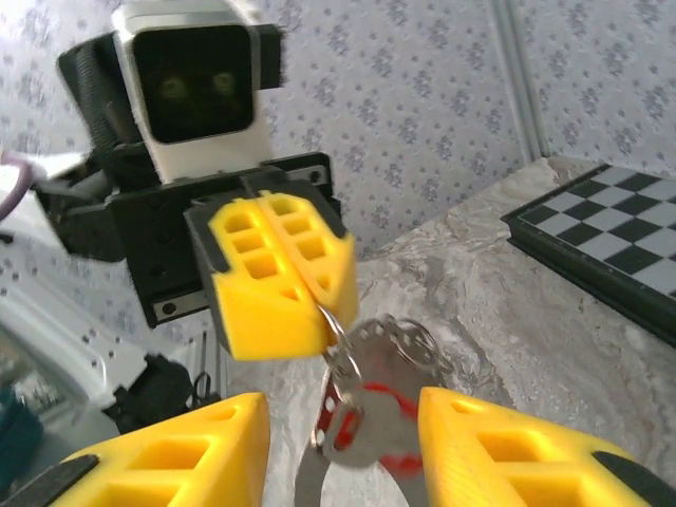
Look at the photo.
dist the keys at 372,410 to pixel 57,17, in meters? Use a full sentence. The straight-line distance between the keys at 372,410 and pixel 57,17 is 0.735 m.
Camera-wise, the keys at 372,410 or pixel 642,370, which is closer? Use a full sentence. In the depth comparison of the keys at 372,410 and pixel 642,370, the closer one is the keys at 372,410.
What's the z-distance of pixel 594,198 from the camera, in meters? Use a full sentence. The z-distance from the camera to pixel 594,198 is 0.556 m.
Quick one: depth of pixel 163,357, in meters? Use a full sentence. Seen from the camera, pixel 163,357 lies at a depth of 0.482 m.
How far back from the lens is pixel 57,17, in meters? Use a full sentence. The range from the camera to pixel 57,17 is 0.588 m.
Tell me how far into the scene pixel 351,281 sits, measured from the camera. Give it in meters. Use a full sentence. The distance between the lens and pixel 351,281 is 0.141 m.
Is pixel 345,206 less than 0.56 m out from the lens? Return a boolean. false
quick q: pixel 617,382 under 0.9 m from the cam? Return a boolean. true
